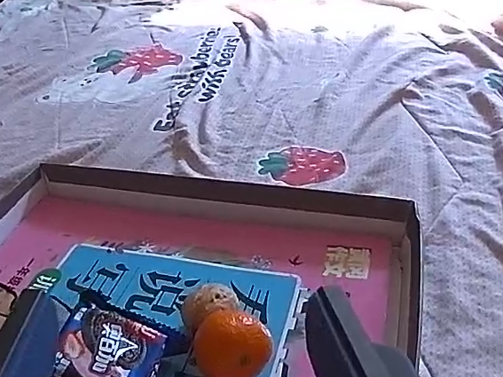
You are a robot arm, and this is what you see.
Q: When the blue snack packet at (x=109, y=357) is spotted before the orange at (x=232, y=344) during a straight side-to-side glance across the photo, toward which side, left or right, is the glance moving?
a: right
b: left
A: a
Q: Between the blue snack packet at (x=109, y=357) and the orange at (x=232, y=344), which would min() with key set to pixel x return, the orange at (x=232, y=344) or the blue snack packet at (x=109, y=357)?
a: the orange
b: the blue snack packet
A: b
